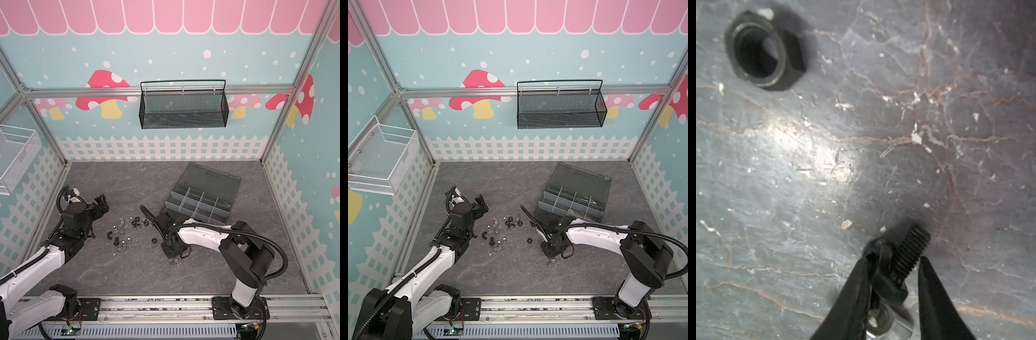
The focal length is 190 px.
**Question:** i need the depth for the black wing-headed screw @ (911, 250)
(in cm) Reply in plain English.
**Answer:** In this image, the depth of the black wing-headed screw @ (911, 250) is roughly 9.3 centimeters.

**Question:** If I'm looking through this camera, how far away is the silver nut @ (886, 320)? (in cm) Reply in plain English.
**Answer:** In this image, the depth of the silver nut @ (886, 320) is roughly 10.8 centimeters.

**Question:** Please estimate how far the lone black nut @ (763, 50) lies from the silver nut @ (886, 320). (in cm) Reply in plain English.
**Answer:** distance from the lone black nut @ (763, 50) to the silver nut @ (886, 320) is roughly 13.4 centimeters

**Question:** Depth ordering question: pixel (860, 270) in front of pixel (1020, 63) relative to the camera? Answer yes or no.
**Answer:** no

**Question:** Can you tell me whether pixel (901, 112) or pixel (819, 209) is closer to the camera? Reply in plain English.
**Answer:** In the depth comparison of pixel (901, 112) and pixel (819, 209), the closer one is pixel (901, 112).

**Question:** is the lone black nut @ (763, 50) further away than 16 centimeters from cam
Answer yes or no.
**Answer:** no

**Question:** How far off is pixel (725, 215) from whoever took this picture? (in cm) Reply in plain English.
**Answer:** Relative to the camera, pixel (725, 215) sits at a depth of 11.2 centimeters.

